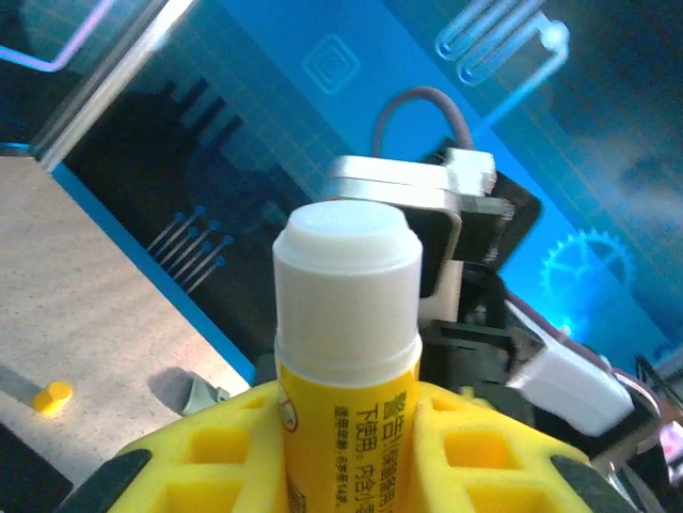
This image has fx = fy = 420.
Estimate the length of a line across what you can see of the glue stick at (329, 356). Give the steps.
Actual size: about 2.3 cm
Edges: (275, 356), (419, 356)
Size in the image = 419 - 275 = 144 px
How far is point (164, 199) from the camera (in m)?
0.77
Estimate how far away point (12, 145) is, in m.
0.70
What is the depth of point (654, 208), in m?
0.67
